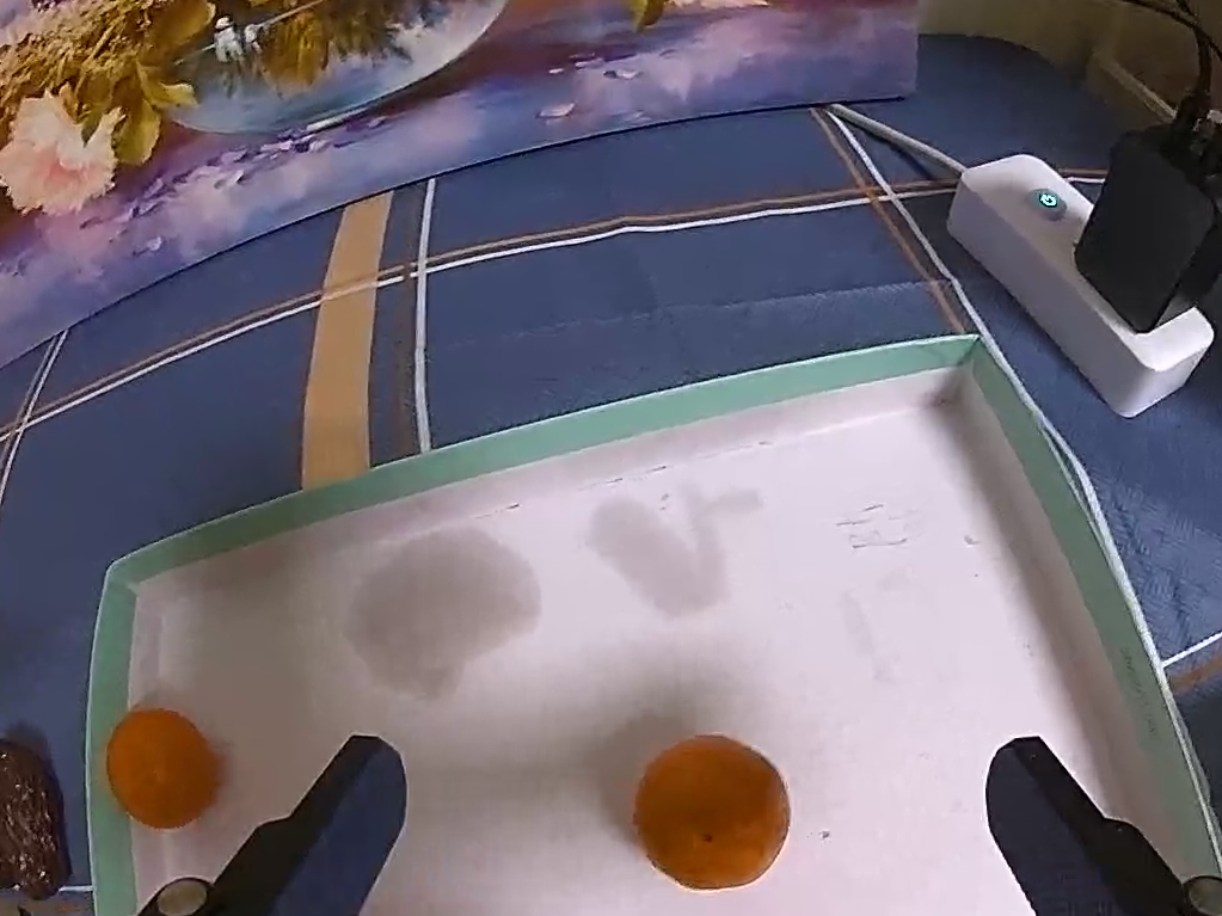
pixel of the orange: <713, 812>
